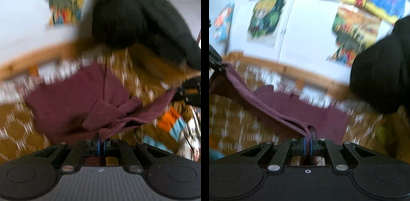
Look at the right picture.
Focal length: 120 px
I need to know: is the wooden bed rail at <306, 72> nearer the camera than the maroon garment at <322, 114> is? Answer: no
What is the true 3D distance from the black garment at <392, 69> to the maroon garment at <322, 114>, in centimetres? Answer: Around 35 cm.
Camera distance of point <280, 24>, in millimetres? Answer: Estimated at 618 mm.
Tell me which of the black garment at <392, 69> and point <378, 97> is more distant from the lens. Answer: My answer is point <378, 97>.
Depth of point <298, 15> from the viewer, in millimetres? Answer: That's 573 mm.
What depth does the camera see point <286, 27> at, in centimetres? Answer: The depth is 62 cm.
